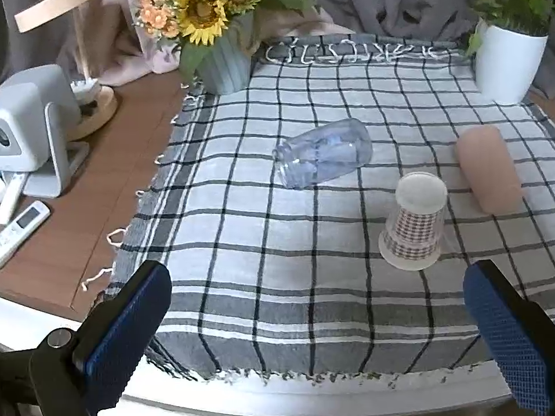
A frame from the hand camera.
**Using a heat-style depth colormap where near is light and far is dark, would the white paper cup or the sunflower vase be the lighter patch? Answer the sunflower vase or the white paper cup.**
The white paper cup

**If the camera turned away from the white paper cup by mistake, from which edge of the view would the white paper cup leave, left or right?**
Right

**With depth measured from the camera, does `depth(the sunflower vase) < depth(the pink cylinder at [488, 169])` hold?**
No

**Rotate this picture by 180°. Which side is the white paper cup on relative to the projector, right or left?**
Left

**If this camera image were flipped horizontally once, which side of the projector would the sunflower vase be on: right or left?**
Left

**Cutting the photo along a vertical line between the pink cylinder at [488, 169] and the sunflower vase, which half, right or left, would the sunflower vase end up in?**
Left

